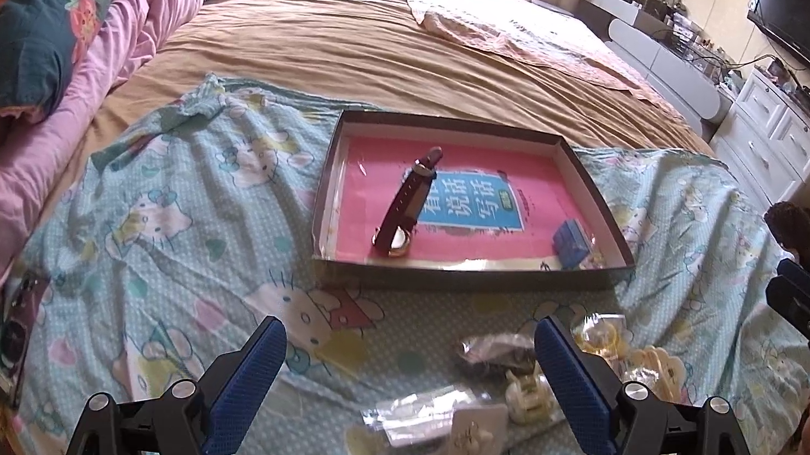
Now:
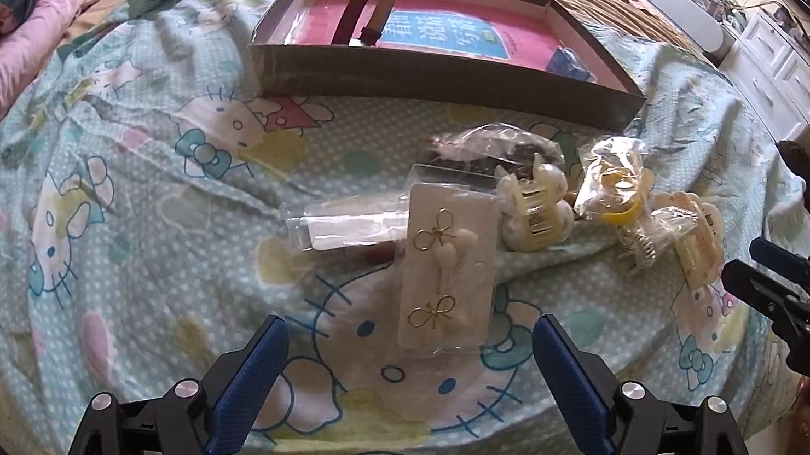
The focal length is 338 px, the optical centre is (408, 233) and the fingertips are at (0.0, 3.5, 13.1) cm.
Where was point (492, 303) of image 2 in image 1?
out of view
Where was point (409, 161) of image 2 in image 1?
[445, 358]
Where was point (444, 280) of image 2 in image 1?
out of view
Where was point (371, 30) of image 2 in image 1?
[408, 218]
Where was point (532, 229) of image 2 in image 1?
[528, 414]
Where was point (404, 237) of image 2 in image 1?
[447, 435]
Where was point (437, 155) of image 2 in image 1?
[466, 362]
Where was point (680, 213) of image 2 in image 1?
[645, 375]
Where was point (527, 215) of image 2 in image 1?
[525, 408]
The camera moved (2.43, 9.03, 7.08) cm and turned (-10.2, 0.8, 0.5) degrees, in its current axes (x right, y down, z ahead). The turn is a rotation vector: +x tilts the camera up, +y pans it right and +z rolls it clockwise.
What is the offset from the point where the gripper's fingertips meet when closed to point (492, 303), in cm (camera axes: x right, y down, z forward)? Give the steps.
In image 1: out of view, so can't triangulate
Estimated depth ≈ 13.9 cm
Right of the camera ≈ 3.6 cm
Down from the camera ≈ 3.0 cm
Offset = (right, down, depth) − fingertips = (3.6, 3.0, 13.9) − (0.0, 3.5, 13.1) = (3.6, -0.5, 0.8) cm
Between the fingers? maybe
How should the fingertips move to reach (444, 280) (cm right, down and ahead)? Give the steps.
In image 1: out of view, so can't triangulate
Estimated depth ≈ 12.6 cm
Right of the camera = (x − centre x) × depth ÷ focal length = (444 − 408) × 12.6 ÷ 338 = 1.3 cm
Down from the camera = (y − centre y) × depth ÷ focal length = (280 − 233) × 12.6 ÷ 338 = 1.8 cm
Offset = (right, down, depth) − fingertips = (1.3, 1.8, 12.6) − (0.0, 3.5, 13.1) = (1.3, -1.7, -0.5) cm
Between the fingers? maybe
